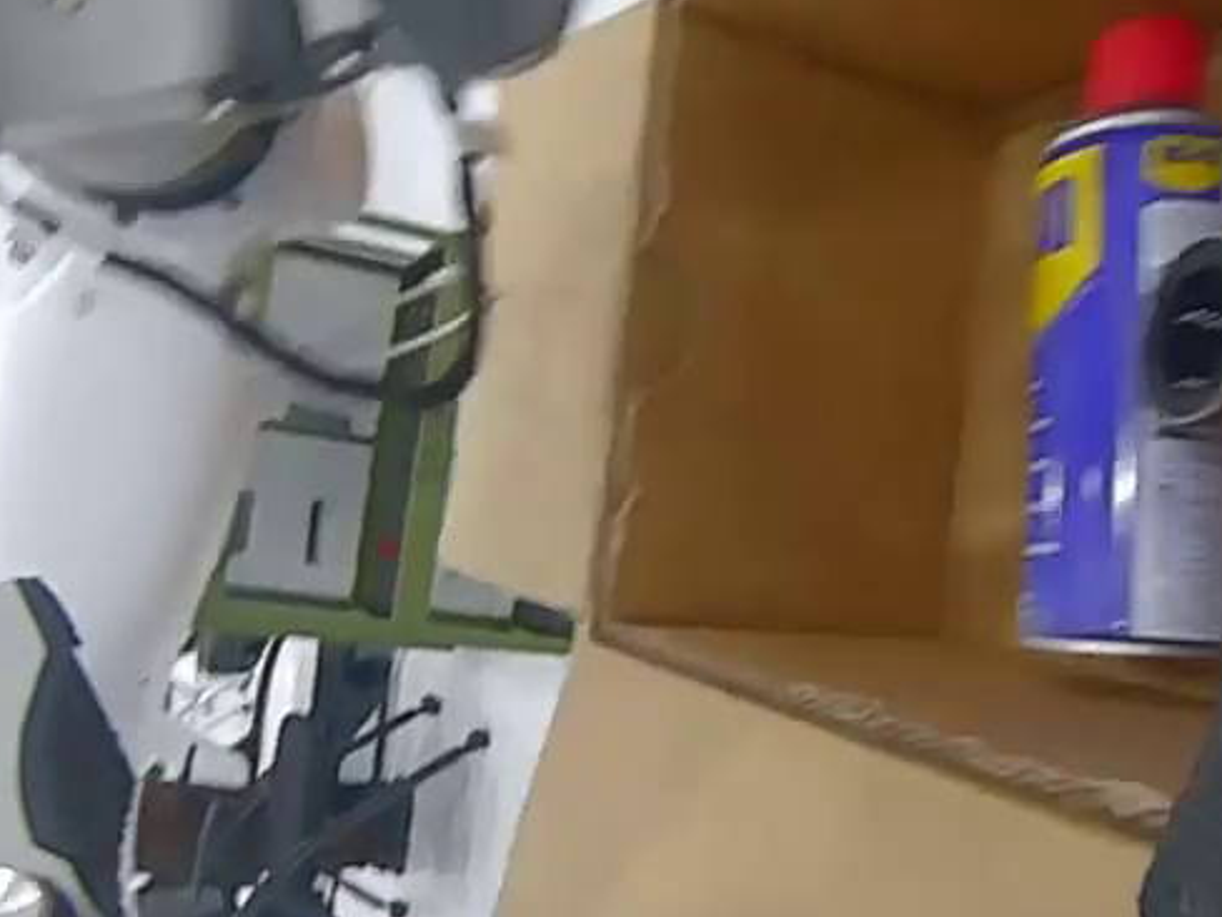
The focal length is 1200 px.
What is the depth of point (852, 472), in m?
0.469
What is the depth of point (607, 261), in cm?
44.1
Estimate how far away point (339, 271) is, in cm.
183.9
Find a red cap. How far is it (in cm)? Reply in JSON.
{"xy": [1145, 61], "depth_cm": 36.7}
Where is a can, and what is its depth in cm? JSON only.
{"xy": [1133, 509], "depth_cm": 33.8}
